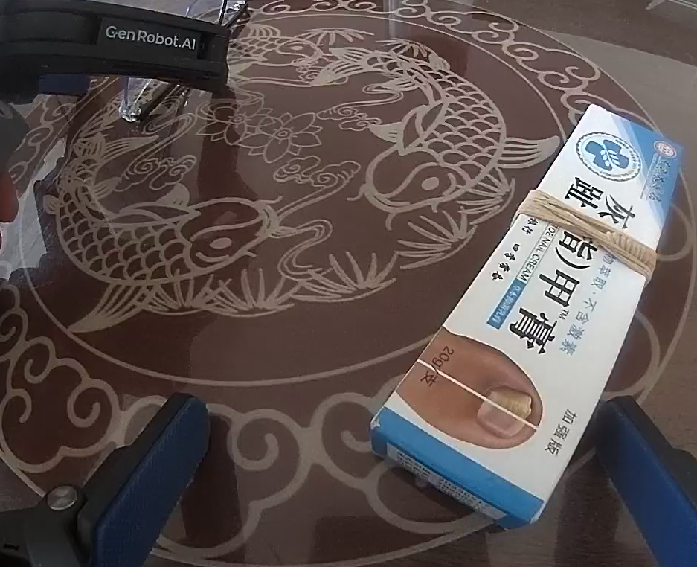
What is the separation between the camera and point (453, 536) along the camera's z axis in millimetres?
96

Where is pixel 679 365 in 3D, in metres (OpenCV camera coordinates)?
(0.100, 0.026, 0.112)

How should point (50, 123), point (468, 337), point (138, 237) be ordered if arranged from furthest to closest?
point (50, 123) → point (138, 237) → point (468, 337)

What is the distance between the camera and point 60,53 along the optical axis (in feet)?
0.344

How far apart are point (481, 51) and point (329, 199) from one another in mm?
133

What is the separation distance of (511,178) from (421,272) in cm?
5.5

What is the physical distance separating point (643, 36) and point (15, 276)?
0.388 m

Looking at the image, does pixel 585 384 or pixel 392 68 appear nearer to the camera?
pixel 585 384

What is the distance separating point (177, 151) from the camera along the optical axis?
18.6 centimetres

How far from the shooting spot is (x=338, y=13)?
0.838 ft

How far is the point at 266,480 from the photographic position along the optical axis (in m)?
0.109

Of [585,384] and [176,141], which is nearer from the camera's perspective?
[585,384]

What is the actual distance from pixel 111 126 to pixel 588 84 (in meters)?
0.247

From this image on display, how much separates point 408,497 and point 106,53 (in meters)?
0.157

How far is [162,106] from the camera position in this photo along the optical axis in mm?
209

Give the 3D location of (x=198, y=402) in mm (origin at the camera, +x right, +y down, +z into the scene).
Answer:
(-39, 31, 112)

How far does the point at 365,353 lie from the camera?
0.415 ft

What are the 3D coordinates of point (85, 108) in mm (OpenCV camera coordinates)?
(-157, -99, 223)

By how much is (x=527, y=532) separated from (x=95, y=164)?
0.731ft

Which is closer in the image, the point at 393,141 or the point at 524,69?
the point at 393,141

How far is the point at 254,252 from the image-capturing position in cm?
15.0

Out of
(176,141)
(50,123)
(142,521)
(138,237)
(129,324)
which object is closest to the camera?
(142,521)

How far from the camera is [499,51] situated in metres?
0.215
